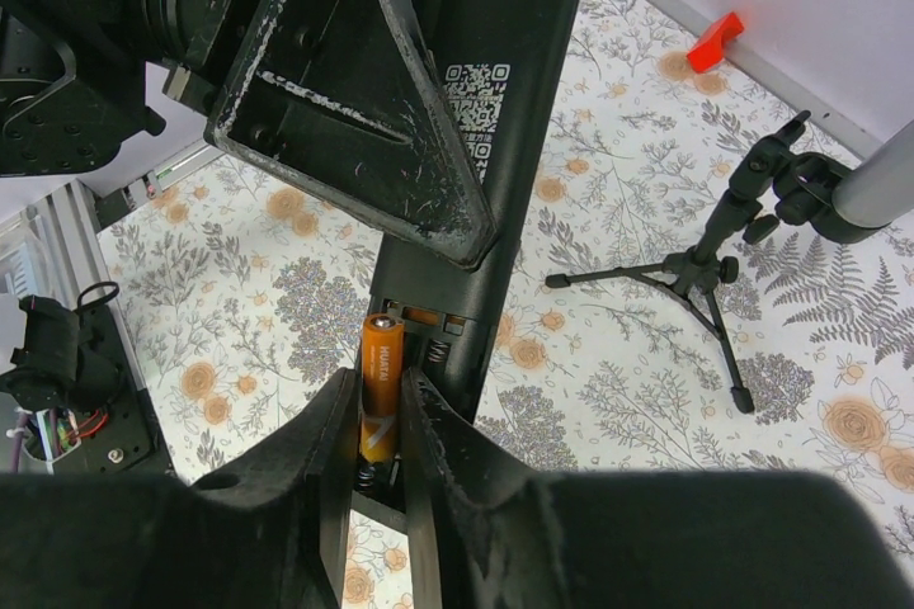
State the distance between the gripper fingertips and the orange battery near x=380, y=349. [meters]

0.016

